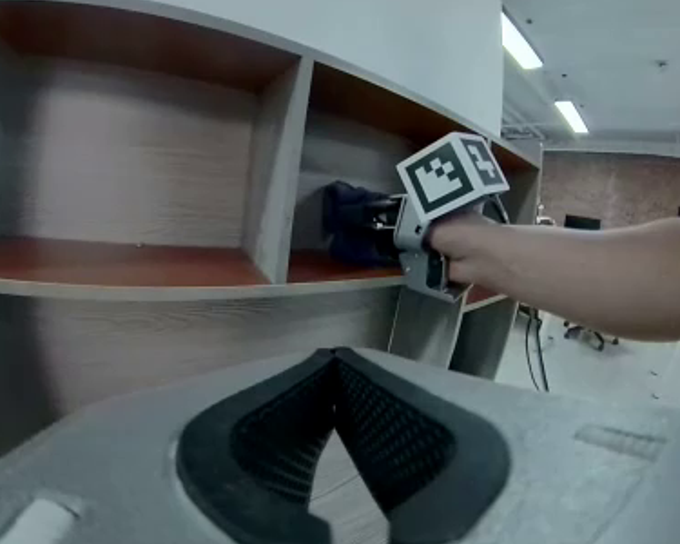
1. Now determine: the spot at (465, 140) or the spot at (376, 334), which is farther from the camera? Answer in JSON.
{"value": "spot at (376, 334)"}
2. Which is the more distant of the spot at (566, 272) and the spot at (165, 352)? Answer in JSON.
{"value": "spot at (165, 352)"}
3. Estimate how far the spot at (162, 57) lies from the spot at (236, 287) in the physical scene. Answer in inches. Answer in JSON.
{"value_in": 9.4}
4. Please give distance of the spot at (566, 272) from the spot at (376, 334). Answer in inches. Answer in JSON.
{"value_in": 15.2}
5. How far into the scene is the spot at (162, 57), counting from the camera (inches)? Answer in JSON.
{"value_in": 7.4}
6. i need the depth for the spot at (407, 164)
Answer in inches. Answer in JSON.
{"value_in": 9.7}
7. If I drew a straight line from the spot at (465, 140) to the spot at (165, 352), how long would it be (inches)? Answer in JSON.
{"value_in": 17.0}
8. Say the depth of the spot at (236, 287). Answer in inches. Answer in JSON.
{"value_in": 8.9}
